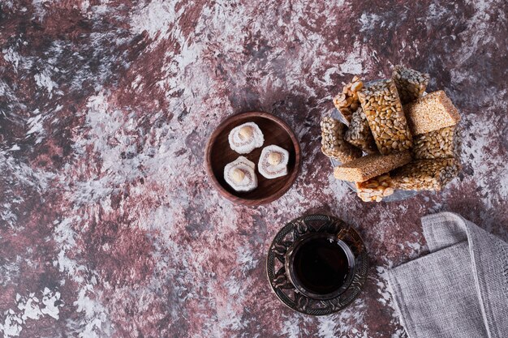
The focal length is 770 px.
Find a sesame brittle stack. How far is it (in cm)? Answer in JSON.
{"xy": [393, 135], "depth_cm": 75.7}
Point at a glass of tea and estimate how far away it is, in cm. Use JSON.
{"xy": [320, 265], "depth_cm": 88.8}
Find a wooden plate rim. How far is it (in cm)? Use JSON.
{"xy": [264, 198], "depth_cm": 88.8}
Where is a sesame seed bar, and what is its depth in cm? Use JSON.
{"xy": [370, 166], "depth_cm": 74.0}
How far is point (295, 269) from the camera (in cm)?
87.5
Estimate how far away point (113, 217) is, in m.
0.94
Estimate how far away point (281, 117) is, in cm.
91.8
